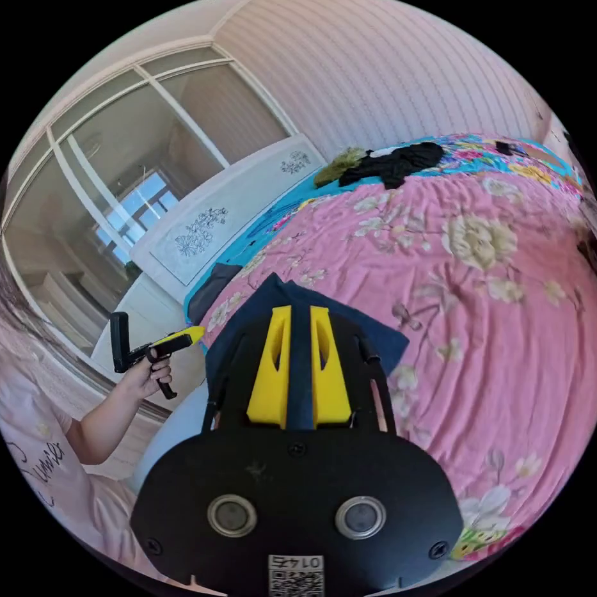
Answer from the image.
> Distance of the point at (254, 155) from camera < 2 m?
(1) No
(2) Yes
(2)
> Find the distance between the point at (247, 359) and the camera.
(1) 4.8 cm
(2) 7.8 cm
(2)
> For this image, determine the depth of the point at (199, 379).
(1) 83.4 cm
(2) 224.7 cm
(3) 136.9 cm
(3)
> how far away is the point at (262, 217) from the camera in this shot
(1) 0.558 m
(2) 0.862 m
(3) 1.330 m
(3)
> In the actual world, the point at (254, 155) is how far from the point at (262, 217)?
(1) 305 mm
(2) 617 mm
(2)
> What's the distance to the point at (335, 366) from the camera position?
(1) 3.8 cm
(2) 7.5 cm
(2)
